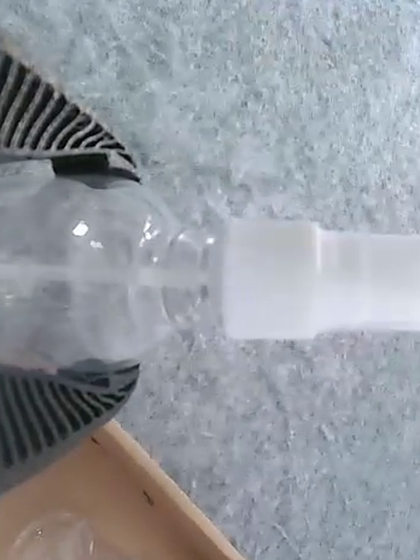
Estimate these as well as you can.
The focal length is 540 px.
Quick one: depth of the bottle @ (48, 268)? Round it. Estimated at 12 cm.
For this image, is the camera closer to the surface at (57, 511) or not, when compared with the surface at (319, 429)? yes
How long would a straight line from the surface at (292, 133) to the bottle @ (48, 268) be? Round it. I get 22 cm.
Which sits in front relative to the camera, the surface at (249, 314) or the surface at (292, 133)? It looks like the surface at (249, 314) is nearer.
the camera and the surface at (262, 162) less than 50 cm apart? yes
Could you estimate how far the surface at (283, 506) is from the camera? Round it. I'd estimate 30 cm.
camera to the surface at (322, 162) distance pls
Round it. I'd estimate 32 cm.
